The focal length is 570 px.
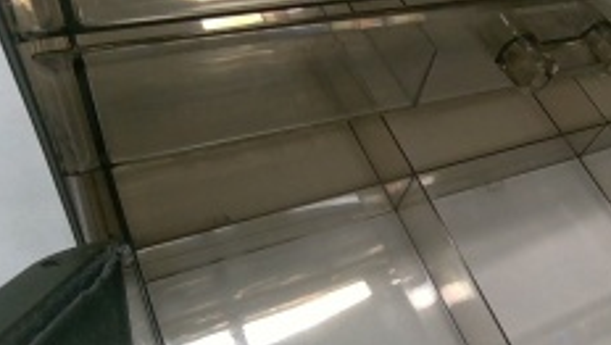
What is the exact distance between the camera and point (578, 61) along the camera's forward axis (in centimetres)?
13.8

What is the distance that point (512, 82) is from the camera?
0.490 feet

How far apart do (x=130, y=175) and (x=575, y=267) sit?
13.2cm

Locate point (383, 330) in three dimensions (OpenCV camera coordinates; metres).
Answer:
(0.020, 0.041, 0.144)

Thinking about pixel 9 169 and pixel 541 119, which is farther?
pixel 541 119

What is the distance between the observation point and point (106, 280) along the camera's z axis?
3.26 inches

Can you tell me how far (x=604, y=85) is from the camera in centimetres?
20.9

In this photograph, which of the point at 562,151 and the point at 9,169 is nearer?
the point at 9,169

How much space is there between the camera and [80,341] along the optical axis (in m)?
0.08

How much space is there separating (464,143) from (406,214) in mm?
36

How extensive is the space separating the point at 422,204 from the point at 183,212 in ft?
0.23

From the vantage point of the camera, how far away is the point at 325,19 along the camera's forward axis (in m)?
0.11

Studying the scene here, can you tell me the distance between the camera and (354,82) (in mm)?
126

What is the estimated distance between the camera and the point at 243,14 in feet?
0.33

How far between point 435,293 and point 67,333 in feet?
0.34

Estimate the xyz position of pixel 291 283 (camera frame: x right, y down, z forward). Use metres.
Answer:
(-0.004, 0.029, 0.149)

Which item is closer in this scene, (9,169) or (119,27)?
(119,27)
